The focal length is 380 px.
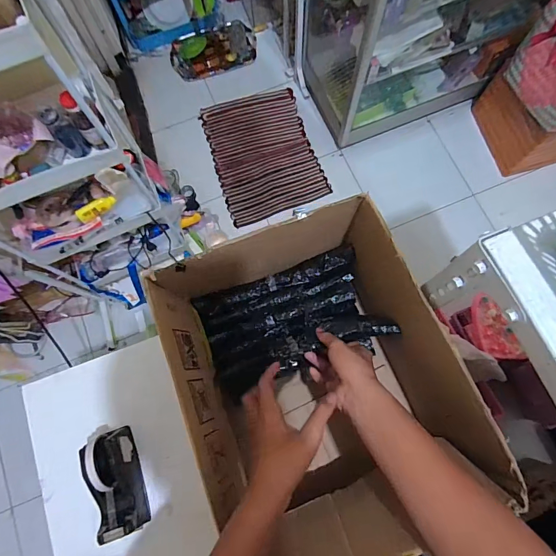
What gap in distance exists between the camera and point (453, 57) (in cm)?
135.3

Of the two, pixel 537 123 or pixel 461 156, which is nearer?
pixel 537 123

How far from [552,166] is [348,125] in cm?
81.3

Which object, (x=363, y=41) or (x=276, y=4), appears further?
(x=276, y=4)

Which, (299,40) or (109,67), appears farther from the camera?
(109,67)

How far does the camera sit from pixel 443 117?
1.528 m

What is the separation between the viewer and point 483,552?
0.316 metres

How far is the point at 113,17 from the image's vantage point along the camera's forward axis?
1556 millimetres

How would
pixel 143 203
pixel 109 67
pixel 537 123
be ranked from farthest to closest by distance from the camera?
1. pixel 109 67
2. pixel 537 123
3. pixel 143 203

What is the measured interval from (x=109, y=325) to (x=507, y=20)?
1.732 meters

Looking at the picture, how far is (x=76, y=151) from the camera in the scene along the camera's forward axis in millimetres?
741

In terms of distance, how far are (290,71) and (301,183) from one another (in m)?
0.507

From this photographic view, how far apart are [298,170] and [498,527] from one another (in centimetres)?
139.2

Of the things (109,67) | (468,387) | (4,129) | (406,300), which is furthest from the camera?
(109,67)

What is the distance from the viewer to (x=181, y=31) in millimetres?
1670

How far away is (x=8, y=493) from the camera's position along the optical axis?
128.5cm

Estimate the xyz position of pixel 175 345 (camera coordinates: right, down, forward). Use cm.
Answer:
(-13.0, 8.7, 48.6)

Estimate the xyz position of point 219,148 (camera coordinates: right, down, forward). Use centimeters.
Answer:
(-24.5, -53.6, 159.3)

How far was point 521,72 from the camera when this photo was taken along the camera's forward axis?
123.0 centimetres

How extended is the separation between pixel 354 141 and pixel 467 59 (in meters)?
0.463

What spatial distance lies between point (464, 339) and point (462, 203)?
104.6 centimetres

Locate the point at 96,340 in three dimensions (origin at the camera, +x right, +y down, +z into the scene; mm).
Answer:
(-668, 230, 1398)

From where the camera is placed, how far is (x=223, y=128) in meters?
1.610
